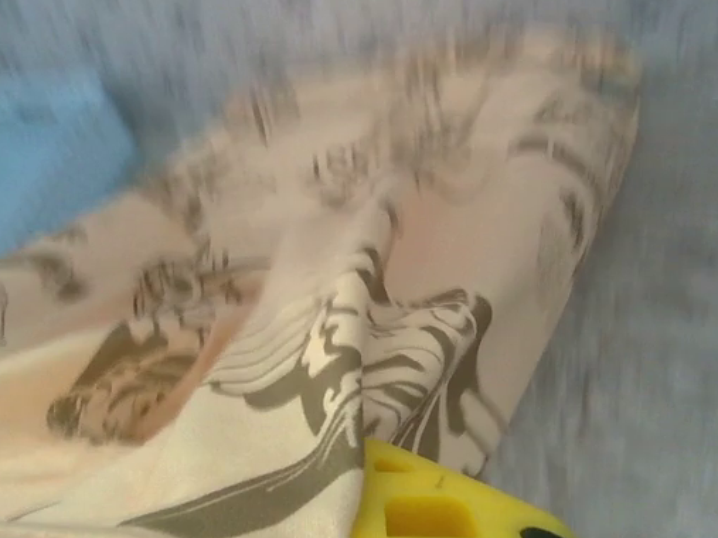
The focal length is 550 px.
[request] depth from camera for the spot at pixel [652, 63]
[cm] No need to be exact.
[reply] I'd say 46 cm.
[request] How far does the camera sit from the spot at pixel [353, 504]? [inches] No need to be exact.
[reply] Looks like 3 in.
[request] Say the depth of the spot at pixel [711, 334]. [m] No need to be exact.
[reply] 0.34 m.
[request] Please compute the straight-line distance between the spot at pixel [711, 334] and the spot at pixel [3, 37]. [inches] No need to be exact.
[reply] 27 in or so.
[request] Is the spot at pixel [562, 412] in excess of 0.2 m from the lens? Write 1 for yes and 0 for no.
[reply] 1
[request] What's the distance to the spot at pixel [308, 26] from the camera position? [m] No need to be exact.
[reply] The depth is 0.51 m.
